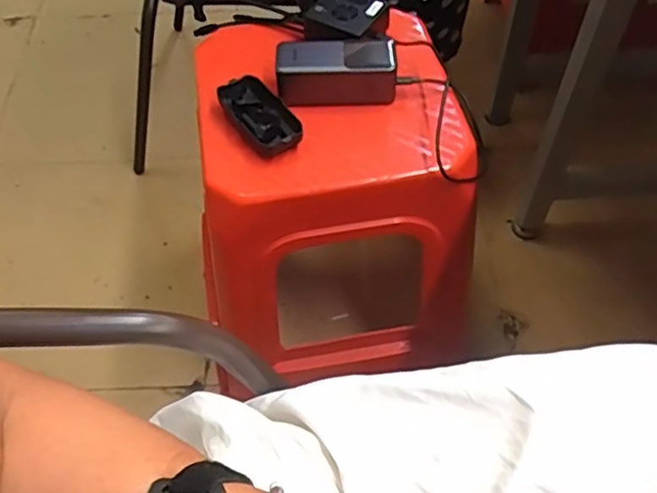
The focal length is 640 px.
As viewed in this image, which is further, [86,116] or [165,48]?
[165,48]

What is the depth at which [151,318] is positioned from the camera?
1.375ft

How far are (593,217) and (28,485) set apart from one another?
3.753 ft

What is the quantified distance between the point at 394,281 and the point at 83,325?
83.1cm

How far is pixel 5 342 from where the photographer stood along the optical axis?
15.11 inches

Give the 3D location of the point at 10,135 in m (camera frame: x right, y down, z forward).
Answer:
(-0.716, -0.249, 1.439)

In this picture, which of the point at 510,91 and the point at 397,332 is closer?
the point at 397,332

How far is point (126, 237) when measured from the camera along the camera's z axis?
1.311m

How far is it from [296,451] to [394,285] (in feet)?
2.643

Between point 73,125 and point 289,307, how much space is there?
2.267 feet

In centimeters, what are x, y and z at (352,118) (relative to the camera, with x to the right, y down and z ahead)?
(2.7, -14.6, 72.5)

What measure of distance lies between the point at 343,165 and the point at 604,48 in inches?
17.55

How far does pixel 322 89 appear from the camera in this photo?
711 millimetres

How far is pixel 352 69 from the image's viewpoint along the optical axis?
2.279 feet

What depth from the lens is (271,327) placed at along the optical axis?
79.0 cm

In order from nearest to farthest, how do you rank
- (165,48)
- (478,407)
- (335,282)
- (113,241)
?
1. (478,407)
2. (335,282)
3. (113,241)
4. (165,48)

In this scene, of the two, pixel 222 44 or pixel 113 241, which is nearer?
pixel 222 44

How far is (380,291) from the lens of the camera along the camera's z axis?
1190 mm

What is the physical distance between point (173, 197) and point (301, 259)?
0.357 metres

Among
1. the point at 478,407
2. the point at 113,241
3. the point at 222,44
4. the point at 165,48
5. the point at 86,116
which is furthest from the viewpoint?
the point at 165,48

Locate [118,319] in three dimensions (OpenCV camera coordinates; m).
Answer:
(-0.134, 0.047, 0.408)

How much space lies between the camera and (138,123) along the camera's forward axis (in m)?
1.372

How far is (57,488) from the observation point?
29.1 cm
